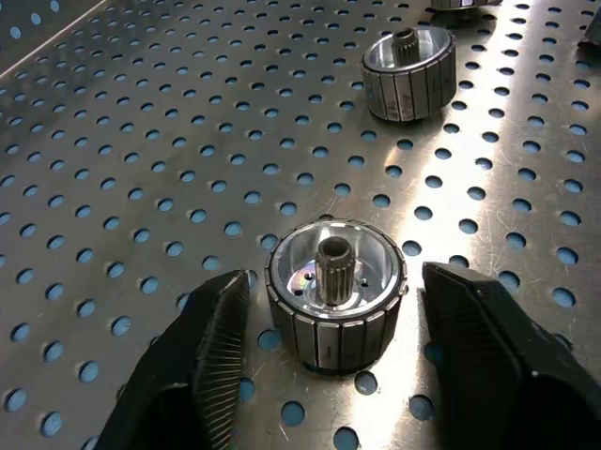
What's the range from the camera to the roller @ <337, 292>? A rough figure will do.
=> 9cm
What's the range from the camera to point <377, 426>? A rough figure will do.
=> 9cm
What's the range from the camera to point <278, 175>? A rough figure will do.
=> 15cm
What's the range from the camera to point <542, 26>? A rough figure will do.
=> 19cm
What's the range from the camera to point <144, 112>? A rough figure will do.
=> 18cm
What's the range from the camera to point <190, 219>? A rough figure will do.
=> 14cm
